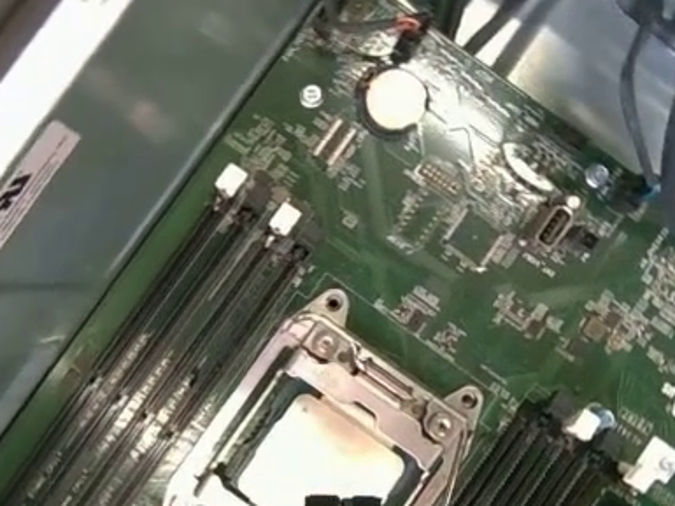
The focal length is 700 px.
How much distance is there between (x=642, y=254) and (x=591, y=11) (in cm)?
9.1

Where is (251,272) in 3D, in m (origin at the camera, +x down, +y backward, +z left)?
(0.006, -0.226, 0.028)

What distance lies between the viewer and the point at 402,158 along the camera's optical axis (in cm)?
23.6

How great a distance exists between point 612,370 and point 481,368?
4.6cm

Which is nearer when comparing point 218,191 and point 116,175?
point 116,175

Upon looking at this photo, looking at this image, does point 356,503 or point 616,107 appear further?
point 616,107

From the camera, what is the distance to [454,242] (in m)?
0.24

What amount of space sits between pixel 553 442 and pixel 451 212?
3.24 inches

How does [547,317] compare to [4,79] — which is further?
[547,317]

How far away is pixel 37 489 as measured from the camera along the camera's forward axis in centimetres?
21.9

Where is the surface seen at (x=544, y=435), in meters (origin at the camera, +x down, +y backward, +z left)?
(0.060, -0.231, -0.068)

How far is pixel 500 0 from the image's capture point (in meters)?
0.26

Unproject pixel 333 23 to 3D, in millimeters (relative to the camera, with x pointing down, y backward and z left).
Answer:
(-72, -220, 1)

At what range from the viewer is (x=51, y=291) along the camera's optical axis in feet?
0.58

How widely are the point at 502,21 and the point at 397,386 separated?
0.447ft

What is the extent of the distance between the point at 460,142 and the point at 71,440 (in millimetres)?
162

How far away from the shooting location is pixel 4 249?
12.7cm

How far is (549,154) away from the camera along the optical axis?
241 mm

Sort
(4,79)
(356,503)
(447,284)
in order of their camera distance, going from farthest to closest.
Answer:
(447,284)
(356,503)
(4,79)

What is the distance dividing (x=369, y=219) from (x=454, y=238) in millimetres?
30

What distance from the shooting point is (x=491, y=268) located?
237 mm

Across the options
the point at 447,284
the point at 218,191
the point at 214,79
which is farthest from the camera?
the point at 447,284

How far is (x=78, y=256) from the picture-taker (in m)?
0.18
